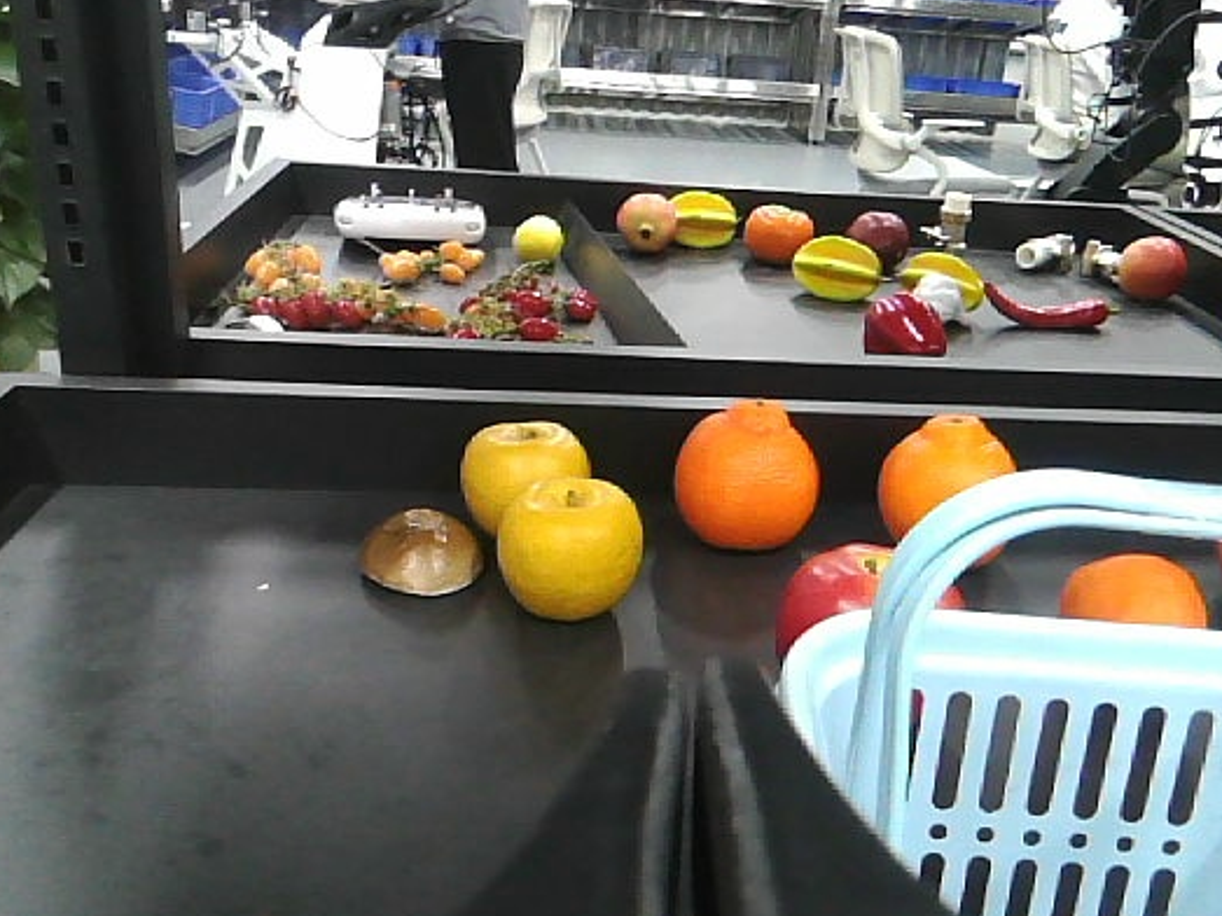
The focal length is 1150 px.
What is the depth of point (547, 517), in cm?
64.5
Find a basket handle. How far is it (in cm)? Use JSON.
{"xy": [1017, 503], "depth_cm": 24.5}
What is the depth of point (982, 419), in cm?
83.2
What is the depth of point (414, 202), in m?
1.380
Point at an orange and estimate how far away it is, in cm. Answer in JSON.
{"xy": [748, 468], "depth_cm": 72.5}
